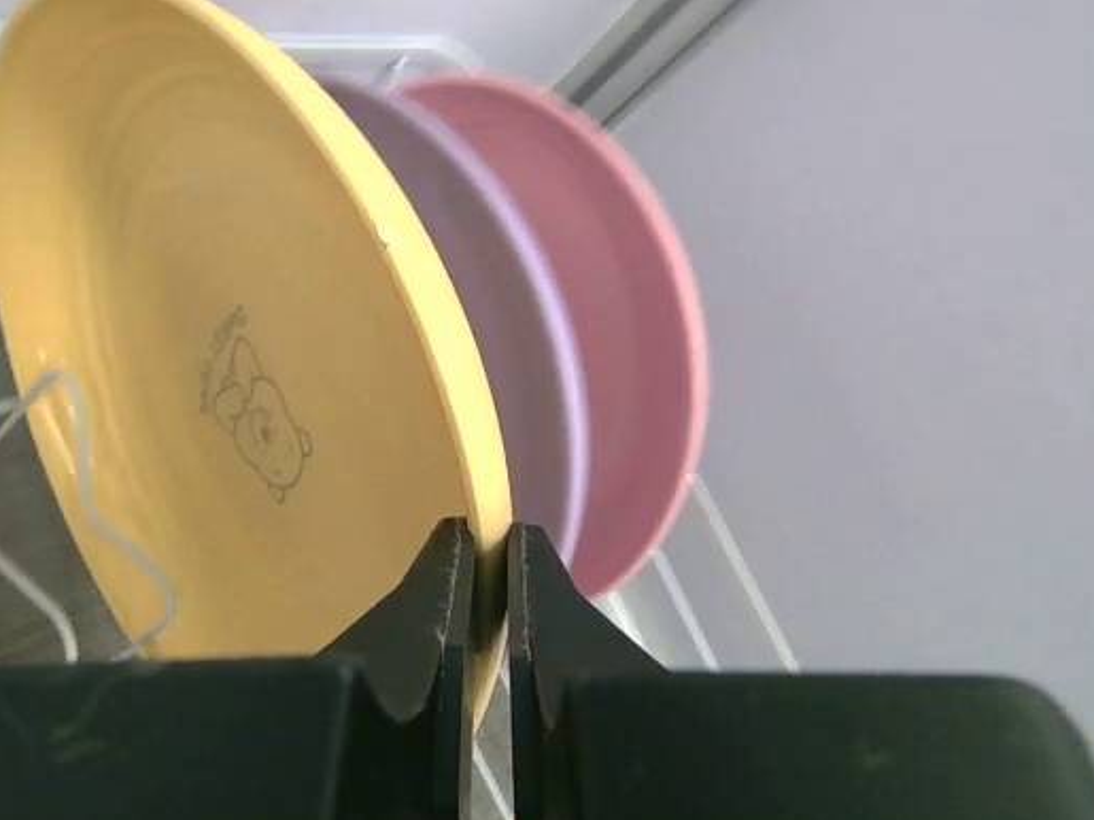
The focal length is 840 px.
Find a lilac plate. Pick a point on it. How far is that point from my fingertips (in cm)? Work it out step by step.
Where the fingertips would meet: at (493, 539), depth ≈ 14.9 cm
Lilac plate: at (517, 334), depth ≈ 20.7 cm
Ahead = object depth − fingertip depth = 20.7 − 14.9 = 5.8 cm
Right of the fingertips ≈ 0.5 cm
Down from the fingertips ≈ -4.4 cm
Total distance = √(ahead² + right² + down²) = √(5.8² + 0.5² + (-4.4)²) = 7.3 cm
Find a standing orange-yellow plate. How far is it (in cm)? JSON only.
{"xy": [487, 547], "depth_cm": 12.7}
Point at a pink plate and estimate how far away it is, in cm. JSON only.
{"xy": [623, 355], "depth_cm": 26.6}
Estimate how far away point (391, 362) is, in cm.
15.2
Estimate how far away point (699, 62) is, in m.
0.414
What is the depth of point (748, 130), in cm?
40.9
